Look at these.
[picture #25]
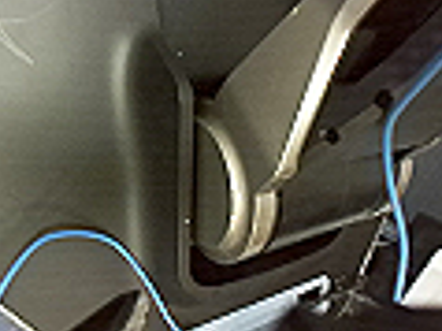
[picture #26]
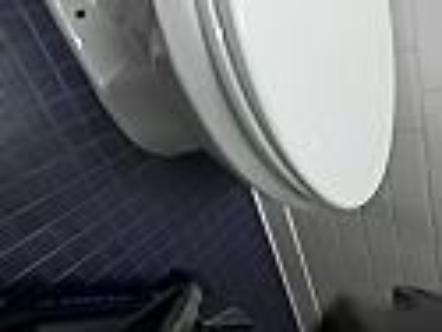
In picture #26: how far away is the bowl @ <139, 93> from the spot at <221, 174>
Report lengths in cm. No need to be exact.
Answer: 37
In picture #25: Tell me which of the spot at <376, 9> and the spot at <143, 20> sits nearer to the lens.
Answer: spot at <376, 9>
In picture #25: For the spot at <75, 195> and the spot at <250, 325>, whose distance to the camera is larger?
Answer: spot at <250, 325>
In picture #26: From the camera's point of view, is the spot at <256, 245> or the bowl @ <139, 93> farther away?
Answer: spot at <256, 245>
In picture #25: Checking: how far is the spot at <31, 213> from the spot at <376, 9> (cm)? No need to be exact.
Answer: 23
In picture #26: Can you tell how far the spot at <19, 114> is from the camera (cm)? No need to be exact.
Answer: 57
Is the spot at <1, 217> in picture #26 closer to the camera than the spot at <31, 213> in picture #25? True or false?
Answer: false
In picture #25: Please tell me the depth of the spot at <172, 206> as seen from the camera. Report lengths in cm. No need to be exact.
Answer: 25
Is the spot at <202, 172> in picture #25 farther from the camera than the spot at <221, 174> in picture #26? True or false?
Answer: false
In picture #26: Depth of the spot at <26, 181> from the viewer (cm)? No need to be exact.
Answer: 59
